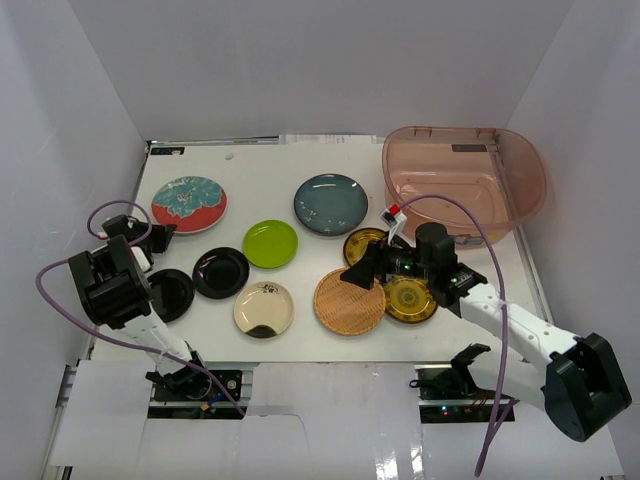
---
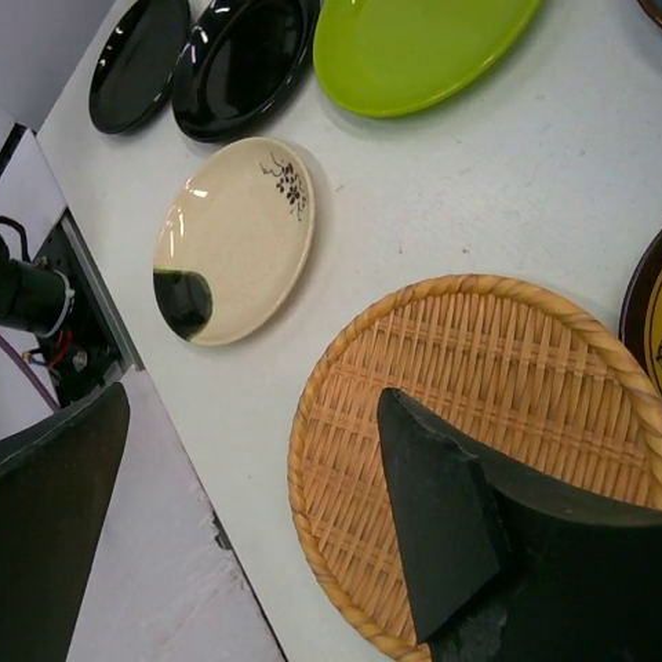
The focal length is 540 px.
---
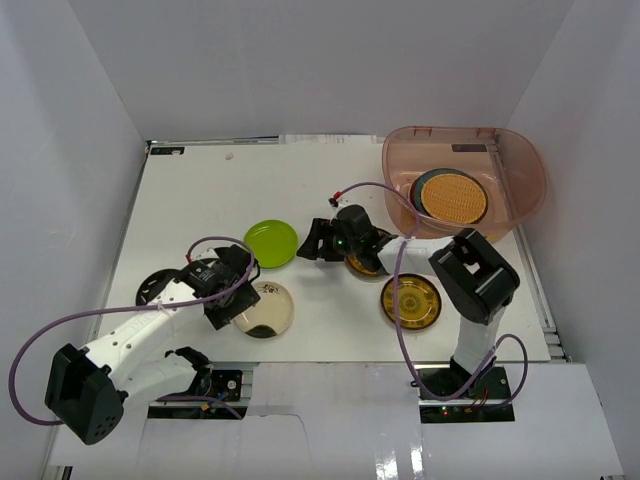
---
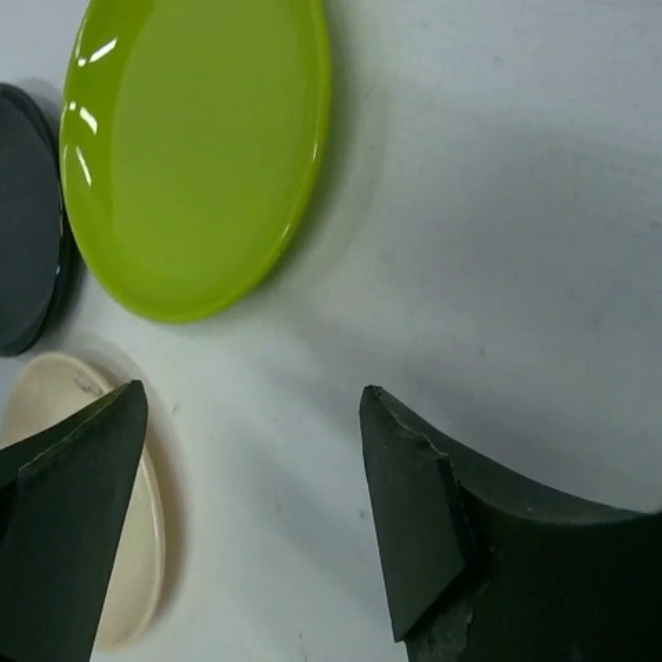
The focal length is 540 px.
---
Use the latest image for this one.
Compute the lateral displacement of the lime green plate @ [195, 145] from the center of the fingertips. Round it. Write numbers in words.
Left by one inch

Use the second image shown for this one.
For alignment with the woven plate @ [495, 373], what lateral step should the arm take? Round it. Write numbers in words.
Right by four inches

